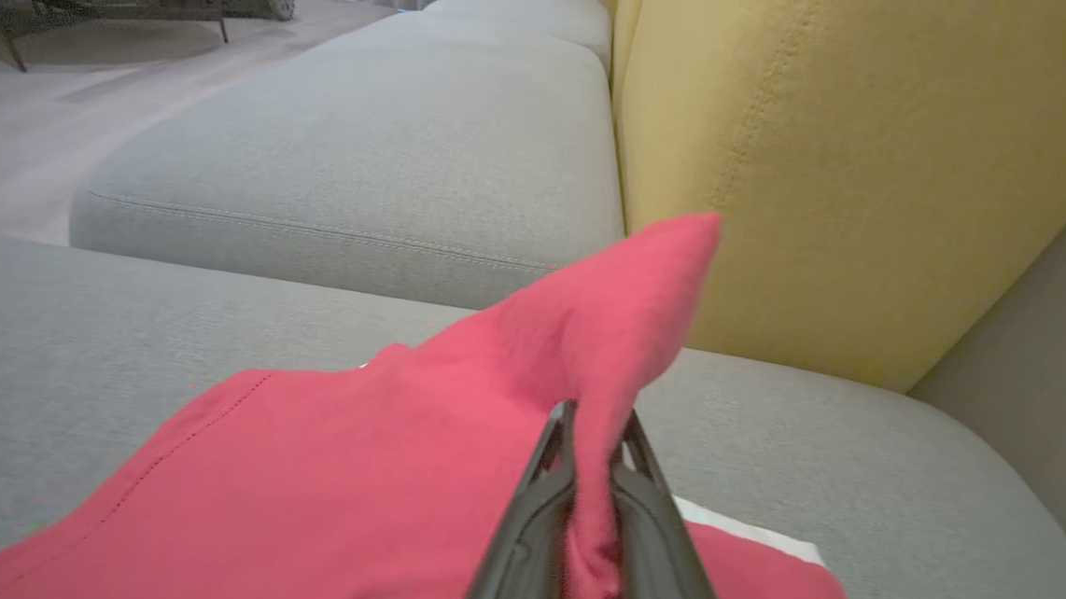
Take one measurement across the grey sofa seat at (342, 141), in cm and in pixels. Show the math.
Real size ≈ 51.9 cm
Edges: (176, 116), (617, 183)
Size in the image = √((617 − 176)² + (183 − 116)²) = 446 px
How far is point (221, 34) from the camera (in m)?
1.926
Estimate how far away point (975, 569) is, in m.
0.241
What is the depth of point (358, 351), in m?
0.266
